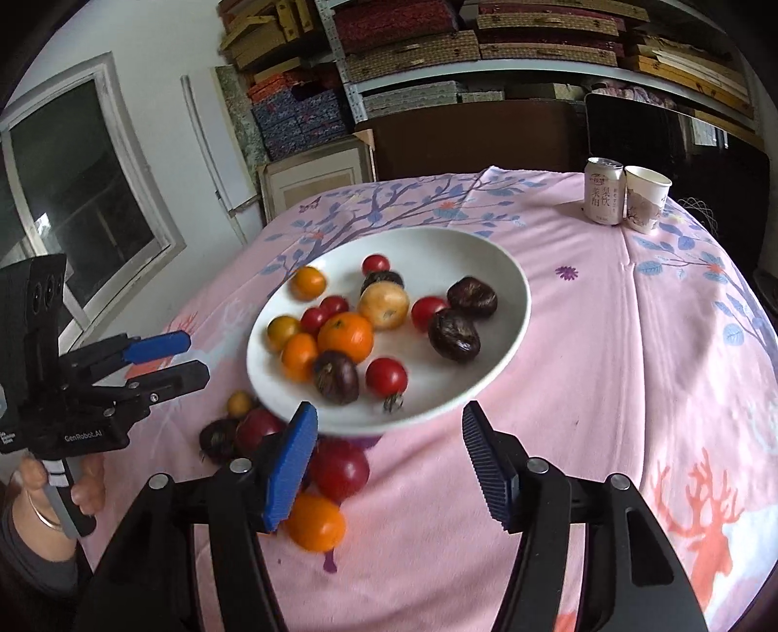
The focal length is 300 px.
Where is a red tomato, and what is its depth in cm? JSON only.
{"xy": [384, 376], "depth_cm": 20.0}
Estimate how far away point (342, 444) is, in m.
0.172
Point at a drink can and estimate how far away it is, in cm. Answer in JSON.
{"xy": [603, 176], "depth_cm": 28.6}
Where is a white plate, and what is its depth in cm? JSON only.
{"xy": [431, 257], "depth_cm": 32.5}
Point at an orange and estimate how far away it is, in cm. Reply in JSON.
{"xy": [346, 332], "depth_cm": 22.8}
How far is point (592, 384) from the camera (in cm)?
18.4
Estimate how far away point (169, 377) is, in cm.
13.8
